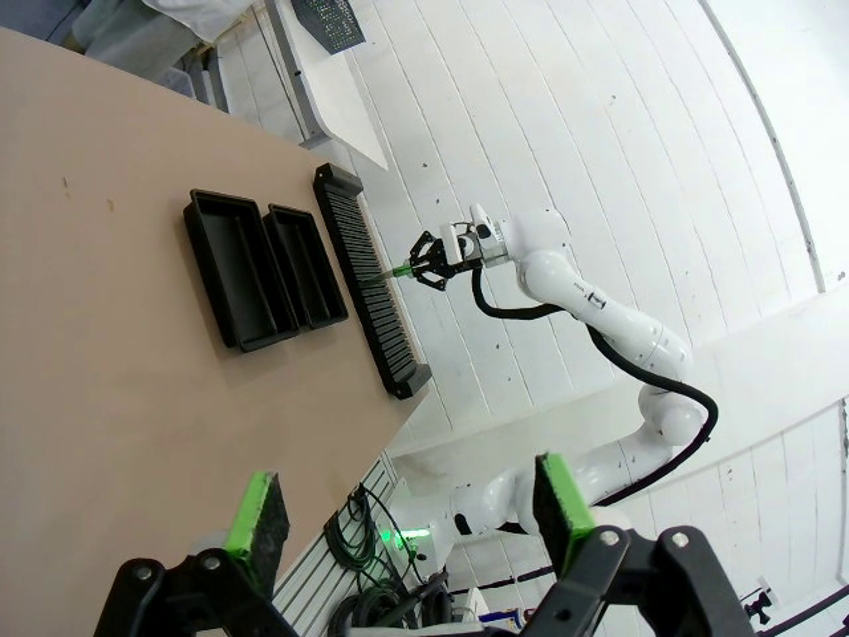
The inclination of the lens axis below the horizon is 14 deg.
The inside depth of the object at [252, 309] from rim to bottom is 3 cm.
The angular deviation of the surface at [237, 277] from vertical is 89 deg.
